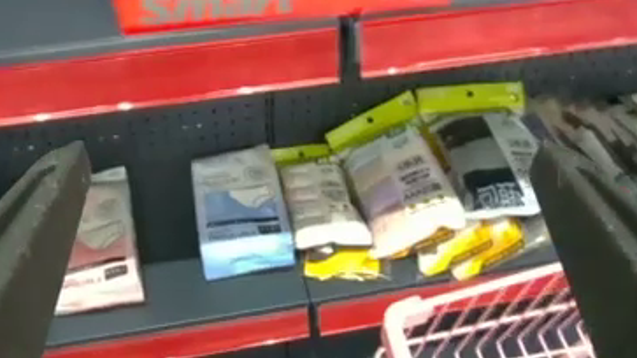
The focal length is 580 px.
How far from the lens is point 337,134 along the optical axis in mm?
841

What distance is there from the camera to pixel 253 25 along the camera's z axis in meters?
0.389

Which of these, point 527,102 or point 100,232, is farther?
point 527,102

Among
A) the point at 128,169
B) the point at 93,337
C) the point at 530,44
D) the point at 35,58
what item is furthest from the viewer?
the point at 128,169

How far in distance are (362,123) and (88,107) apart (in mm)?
506

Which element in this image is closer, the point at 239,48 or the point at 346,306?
the point at 239,48

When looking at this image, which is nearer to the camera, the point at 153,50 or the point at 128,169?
the point at 153,50

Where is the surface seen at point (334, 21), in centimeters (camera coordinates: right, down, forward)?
(1.0, -10.7, 40.0)

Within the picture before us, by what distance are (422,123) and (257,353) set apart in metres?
0.528

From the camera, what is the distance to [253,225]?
0.736 meters

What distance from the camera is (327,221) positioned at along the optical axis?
2.459 feet

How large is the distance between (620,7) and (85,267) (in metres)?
0.609

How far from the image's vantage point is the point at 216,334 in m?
0.702

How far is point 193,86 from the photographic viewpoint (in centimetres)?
39.1

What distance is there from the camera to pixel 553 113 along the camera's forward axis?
92.6 centimetres

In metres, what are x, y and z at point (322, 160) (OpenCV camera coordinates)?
(0.002, -0.026, 0.837)

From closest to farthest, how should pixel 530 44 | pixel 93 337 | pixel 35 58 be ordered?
pixel 35 58
pixel 530 44
pixel 93 337

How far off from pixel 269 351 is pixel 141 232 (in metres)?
0.418

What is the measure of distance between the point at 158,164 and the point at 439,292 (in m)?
0.424

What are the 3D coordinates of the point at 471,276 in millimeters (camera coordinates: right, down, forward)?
(188, 122, 752)

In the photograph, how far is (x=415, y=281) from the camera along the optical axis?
748 millimetres

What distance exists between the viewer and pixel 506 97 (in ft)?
2.834

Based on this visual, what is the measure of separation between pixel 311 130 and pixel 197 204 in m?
0.212
